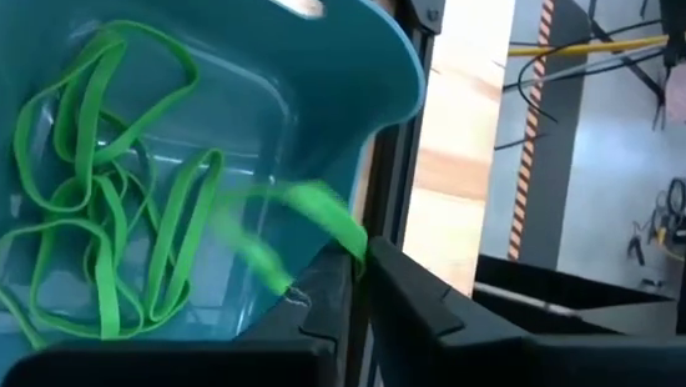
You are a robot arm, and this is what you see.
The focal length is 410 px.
what depth is the spot at (556, 254) at
No need to be exact. Reply in plain English.
Answer:
The distance from the camera to the spot at (556, 254) is 2254 mm.
Not the pixel distance, the real one: how far is the spot at (575, 140) from the spot at (569, 95)? No need to be exact. Reply in plain English.
Answer:
The estimated distance from the spot at (569, 95) to the spot at (575, 140) is 260 mm.
If I'm looking through this camera, how far away is the spot at (391, 305)? No need to be exact. Reply in plain English.
Answer:
Measured from the camera, the spot at (391, 305) is 81 mm away.
Is the teal basket located at (341, 29) or the spot at (232, 380) the nearer one? Reply in plain English.
Answer:
Between the teal basket located at (341, 29) and the spot at (232, 380), the one that comes first in depth is the spot at (232, 380).
The spot at (569, 95) vs the spot at (26, 8), which is nearer the lens? Reply in plain English.
Answer:
Of the spot at (569, 95) and the spot at (26, 8), the shallower in depth is the spot at (26, 8).
The spot at (575, 140) or the spot at (140, 265): which one is nearer the camera? Reply in plain English.
Answer:
Comparing the spot at (575, 140) with the spot at (140, 265), the nearer to the camera is the spot at (140, 265).
The spot at (391, 305) to the teal basket located at (341, 29), how far? No need to be exact. Reply in plain English.
Answer:
The Euclidean distance from the spot at (391, 305) to the teal basket located at (341, 29) measures 122 mm.
What's the spatial distance between the spot at (232, 380) and the spot at (26, 8)? No need to be exact. Reply in plain English.
Answer:
The distance of the spot at (232, 380) from the spot at (26, 8) is about 138 mm.
